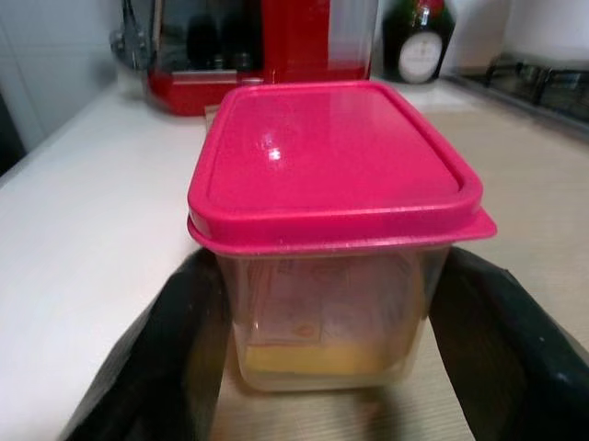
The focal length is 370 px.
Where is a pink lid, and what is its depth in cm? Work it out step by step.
Pixel: (329, 167)
Edges: (194, 172), (464, 162)
Apparent span = √((464 − 194)² + (172 − 162)²) = 270 px
Actual span ≈ 6.6 cm
Depth = focal length × actual span ÷ apparent span = 370 × 6.6 ÷ 270 = 9.0 cm
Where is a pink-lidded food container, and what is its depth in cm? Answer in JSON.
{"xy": [332, 201], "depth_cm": 7.9}
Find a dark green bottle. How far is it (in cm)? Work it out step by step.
Pixel: (418, 27)
Edges: (383, 41), (448, 41)
Apparent span = 448 − 383 = 65 px
Actual span ≈ 8.8 cm
Depth = focal length × actual span ÷ apparent span = 370 × 8.8 ÷ 65 = 50.1 cm
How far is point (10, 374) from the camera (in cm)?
13.6
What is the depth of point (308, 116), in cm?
12.6
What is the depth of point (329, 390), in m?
0.13
